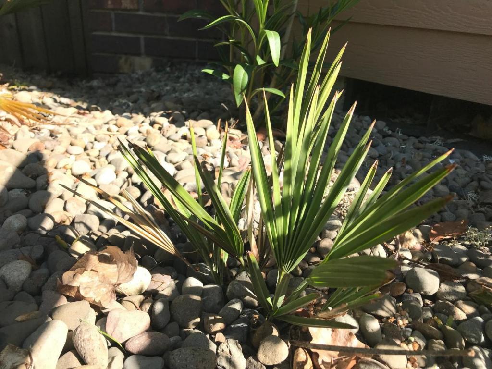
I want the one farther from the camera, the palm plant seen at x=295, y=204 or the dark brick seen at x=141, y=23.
The dark brick
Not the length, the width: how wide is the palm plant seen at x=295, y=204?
49.3 centimeters
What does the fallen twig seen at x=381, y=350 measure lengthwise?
25.1 centimeters
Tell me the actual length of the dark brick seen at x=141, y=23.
19.8 centimeters
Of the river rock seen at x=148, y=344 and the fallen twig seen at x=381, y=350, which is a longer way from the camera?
The river rock
